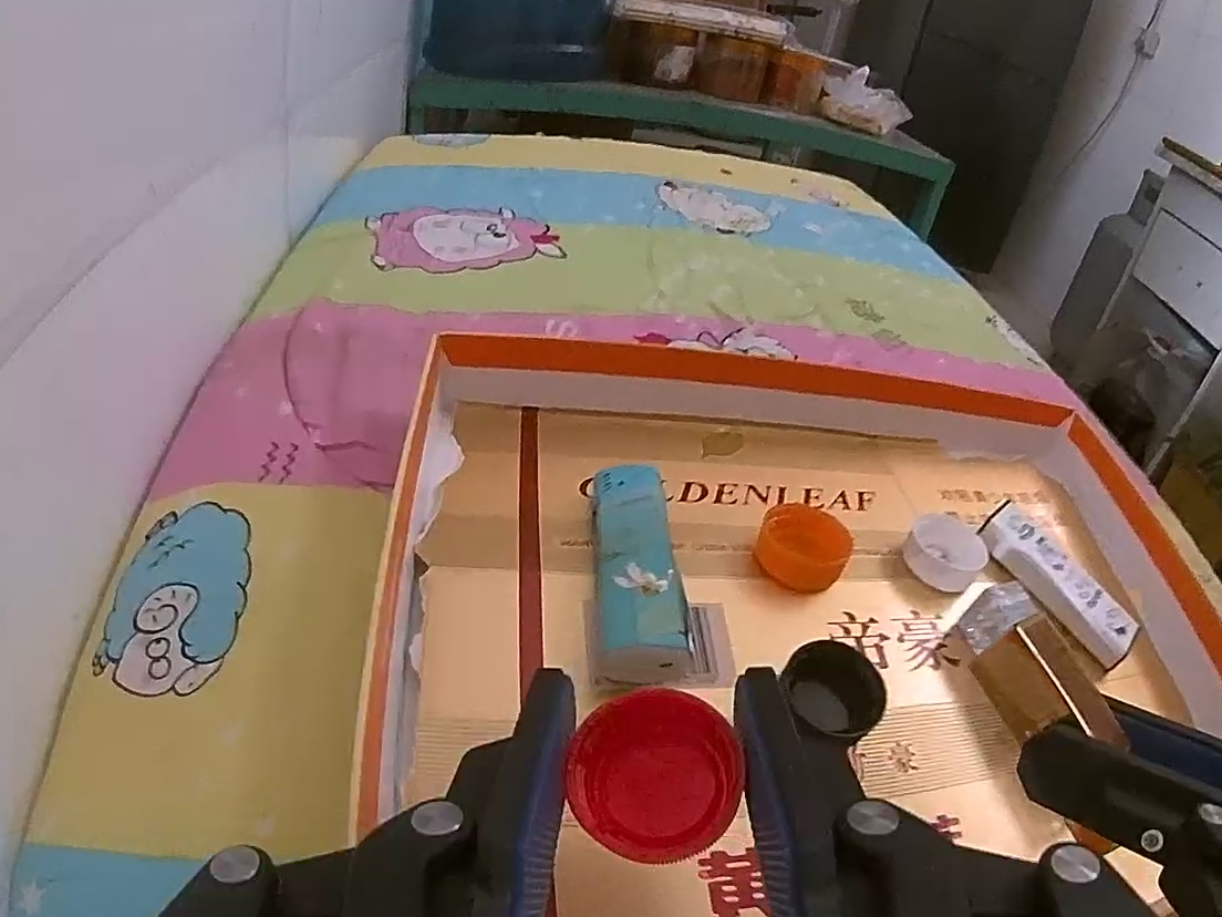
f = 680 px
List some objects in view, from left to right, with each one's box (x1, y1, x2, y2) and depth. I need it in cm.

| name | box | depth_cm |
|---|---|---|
| orange-brown food container | [624, 21, 701, 90] | 81.0 |
| orange-brown food container | [696, 33, 776, 103] | 84.2 |
| orange-brown food container | [754, 504, 853, 594] | 21.4 |
| orange-brown food container | [764, 49, 826, 114] | 86.8 |
| white bottle cap | [902, 512, 990, 594] | 22.2 |
| small white box | [980, 503, 1139, 668] | 23.5 |

